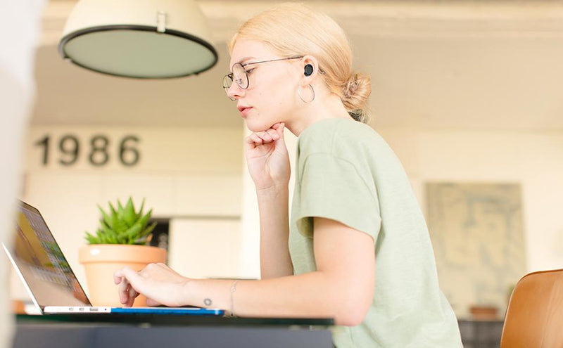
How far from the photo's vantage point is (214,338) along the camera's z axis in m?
0.60

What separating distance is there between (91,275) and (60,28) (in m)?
3.28

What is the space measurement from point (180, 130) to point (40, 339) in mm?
6014

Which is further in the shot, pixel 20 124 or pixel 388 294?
pixel 388 294

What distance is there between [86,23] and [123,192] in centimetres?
447

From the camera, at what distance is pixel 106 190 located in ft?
20.9

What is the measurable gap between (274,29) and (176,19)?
1.07 meters

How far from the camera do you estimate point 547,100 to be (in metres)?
5.53

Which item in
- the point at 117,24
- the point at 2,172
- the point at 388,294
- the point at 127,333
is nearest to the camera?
the point at 2,172

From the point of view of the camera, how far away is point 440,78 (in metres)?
4.99

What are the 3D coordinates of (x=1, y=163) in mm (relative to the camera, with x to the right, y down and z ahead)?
(-135, -5, 308)

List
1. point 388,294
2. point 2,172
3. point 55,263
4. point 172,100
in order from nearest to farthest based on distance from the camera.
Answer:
point 2,172 → point 388,294 → point 55,263 → point 172,100

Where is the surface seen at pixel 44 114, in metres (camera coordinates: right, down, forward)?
(-2.28, -0.57, 6.19)

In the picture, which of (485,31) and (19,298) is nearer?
(485,31)

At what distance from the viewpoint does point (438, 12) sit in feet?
13.2

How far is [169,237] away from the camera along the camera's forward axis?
6.30 meters

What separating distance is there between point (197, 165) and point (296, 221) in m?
5.68

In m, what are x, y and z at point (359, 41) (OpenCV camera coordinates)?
(0.52, -0.88, 4.29)

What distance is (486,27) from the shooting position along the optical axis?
13.4ft

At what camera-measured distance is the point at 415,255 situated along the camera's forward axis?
0.91 m

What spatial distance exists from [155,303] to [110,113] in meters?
5.47

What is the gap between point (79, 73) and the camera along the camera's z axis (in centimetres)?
499
